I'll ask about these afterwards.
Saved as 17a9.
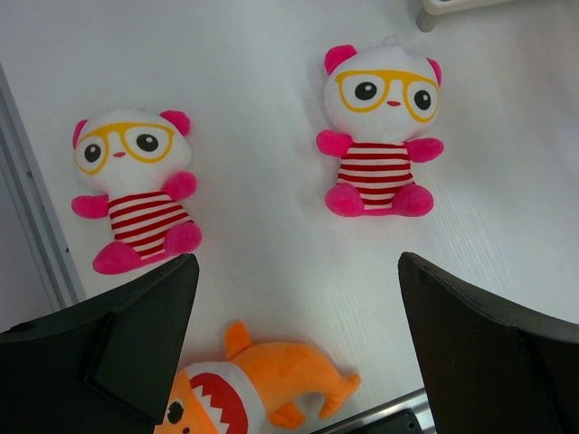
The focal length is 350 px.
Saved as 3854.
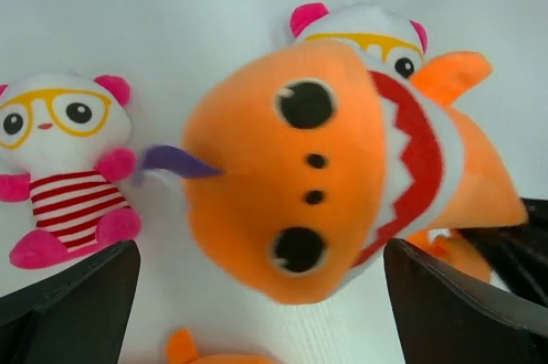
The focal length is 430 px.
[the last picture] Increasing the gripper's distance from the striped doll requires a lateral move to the right.
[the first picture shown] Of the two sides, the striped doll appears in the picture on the right.
